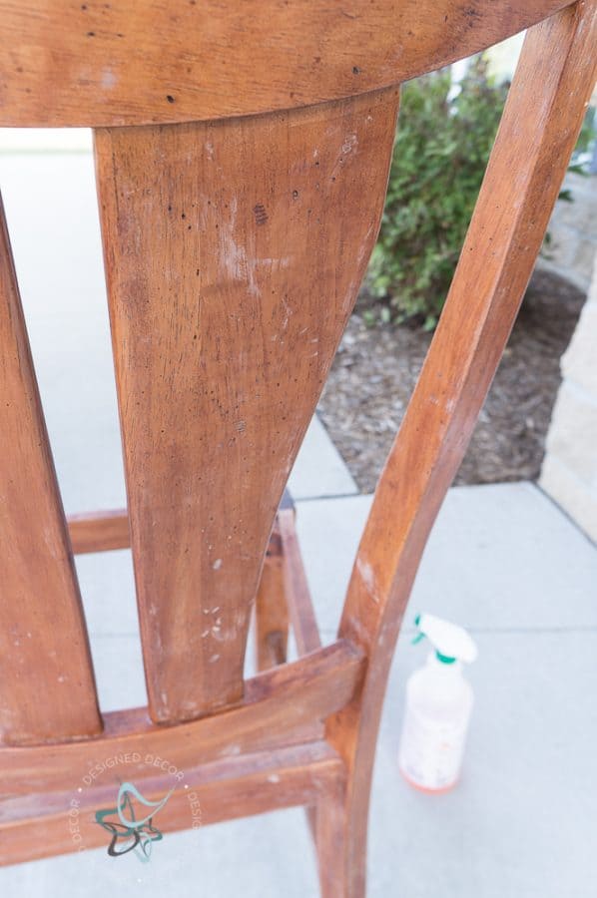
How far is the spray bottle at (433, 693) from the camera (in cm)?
134.9
